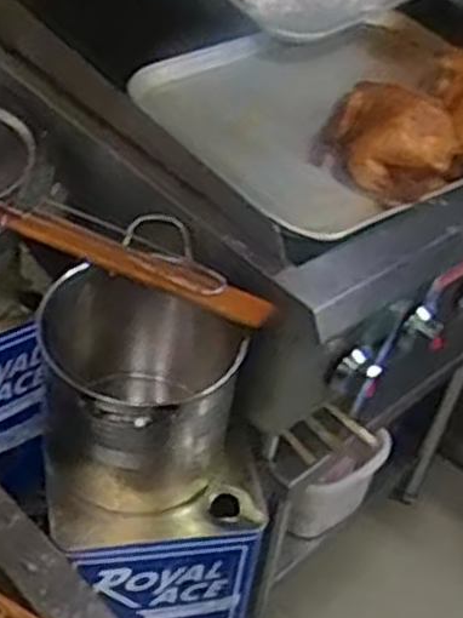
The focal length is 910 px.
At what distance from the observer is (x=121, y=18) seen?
1350mm

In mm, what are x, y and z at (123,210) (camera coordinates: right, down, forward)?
(-135, -123, 1134)

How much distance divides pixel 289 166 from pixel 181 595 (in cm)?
53.3

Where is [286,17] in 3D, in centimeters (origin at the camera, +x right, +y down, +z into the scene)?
(7.8, -41.6, 133.0)

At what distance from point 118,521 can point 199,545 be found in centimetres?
9.5

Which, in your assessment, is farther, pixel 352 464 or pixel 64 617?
pixel 352 464

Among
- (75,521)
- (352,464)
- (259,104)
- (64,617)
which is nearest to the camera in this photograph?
(64,617)

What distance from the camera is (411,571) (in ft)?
6.084

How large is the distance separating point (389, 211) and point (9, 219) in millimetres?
439

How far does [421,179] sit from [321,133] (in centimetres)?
13.7

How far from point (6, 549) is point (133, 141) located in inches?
20.31

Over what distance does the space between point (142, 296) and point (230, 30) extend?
0.461 metres

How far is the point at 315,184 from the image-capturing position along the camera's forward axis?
1114 millimetres

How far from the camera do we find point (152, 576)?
1.034 metres

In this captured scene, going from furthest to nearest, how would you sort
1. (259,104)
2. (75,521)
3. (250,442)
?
1. (259,104)
2. (250,442)
3. (75,521)

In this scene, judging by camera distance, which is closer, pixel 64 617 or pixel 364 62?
pixel 64 617

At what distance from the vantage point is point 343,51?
1321 millimetres

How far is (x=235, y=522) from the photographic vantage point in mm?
1026

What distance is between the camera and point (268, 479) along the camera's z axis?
3.925 feet

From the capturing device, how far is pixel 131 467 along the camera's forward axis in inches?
36.96

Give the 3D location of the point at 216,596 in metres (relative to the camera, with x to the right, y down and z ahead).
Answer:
(-0.018, 0.341, 1.073)

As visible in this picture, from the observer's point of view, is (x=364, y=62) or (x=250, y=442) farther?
(x=364, y=62)

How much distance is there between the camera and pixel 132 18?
1.339 m
